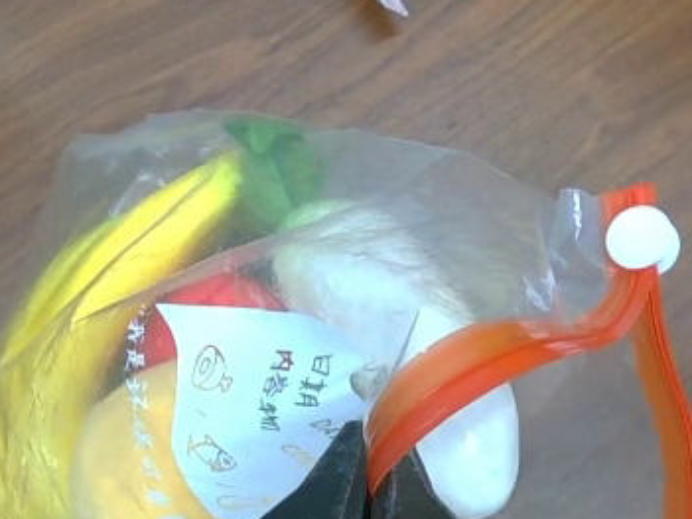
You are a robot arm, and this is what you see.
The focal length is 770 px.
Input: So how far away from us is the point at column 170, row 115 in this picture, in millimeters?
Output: About 352 millimeters from the camera.
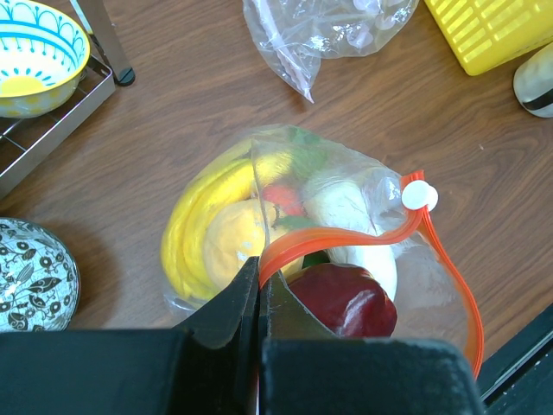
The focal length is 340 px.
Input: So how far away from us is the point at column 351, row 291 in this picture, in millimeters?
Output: About 194 millimeters from the camera.
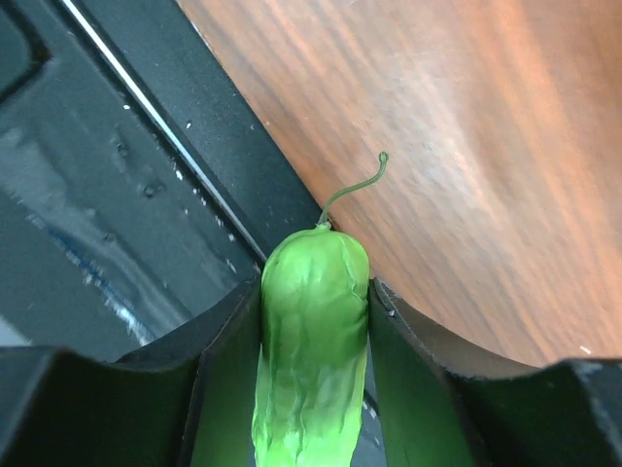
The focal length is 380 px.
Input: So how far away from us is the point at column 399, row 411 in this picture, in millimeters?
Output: About 92 millimeters from the camera.
